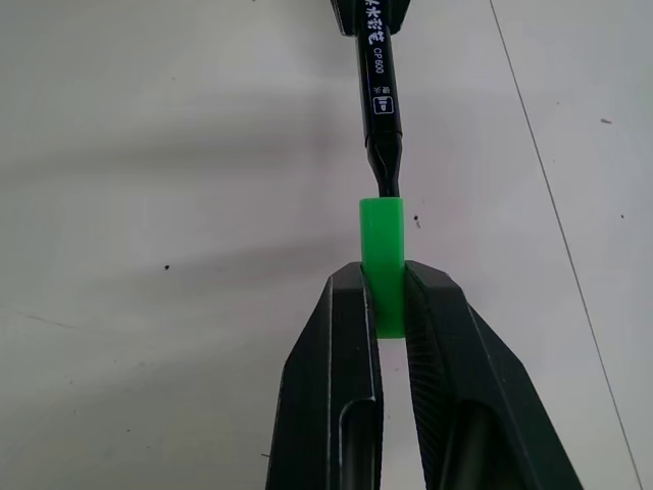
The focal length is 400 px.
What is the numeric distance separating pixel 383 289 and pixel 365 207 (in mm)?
20

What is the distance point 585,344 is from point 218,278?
0.620 feet

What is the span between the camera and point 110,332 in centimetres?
13.8

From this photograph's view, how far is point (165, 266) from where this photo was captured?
5.87 inches

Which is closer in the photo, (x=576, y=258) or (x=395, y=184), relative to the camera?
(x=395, y=184)

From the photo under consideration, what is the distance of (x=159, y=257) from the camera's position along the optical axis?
0.486 ft

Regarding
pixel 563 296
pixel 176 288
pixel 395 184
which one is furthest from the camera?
pixel 563 296

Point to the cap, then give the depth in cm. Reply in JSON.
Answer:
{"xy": [383, 265], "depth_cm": 9.5}

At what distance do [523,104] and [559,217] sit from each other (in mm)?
71

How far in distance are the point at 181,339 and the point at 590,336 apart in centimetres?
20.5

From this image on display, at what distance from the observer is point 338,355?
2.57 inches

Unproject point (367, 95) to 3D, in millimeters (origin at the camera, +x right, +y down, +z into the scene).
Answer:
(14, -45, 122)

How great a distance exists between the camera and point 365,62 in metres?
0.126

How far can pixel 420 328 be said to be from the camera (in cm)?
7.4

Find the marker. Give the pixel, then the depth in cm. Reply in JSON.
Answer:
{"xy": [377, 91], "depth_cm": 12.1}

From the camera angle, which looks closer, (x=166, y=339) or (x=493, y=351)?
(x=493, y=351)

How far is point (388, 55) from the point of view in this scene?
12.7 cm

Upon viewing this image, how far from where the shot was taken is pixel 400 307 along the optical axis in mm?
94

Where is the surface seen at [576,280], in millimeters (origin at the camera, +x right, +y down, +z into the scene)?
(140, 19, 219)
